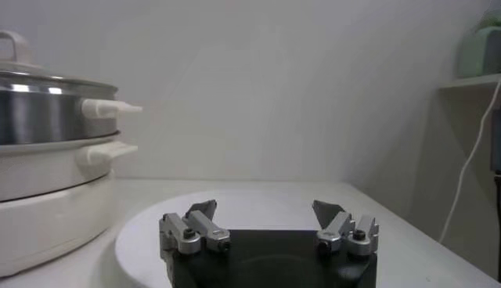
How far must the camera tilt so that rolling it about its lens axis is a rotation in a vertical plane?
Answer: 8°
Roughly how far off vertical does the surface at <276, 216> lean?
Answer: 86°
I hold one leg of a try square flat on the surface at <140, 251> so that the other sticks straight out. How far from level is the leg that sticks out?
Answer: 67°
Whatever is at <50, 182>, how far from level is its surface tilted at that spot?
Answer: 84°
